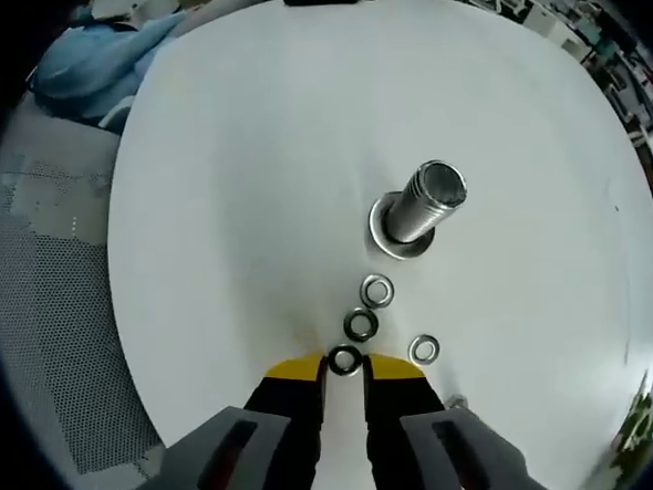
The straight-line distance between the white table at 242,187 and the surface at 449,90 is 19 centimeters.
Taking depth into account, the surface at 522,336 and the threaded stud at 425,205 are 14 centimeters apart.
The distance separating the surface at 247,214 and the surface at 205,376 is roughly 11 centimeters.
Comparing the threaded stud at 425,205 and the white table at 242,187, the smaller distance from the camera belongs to the threaded stud.
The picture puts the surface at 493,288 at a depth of 12 centimeters.
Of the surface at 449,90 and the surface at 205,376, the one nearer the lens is the surface at 205,376.
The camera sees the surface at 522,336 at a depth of 11 centimeters.
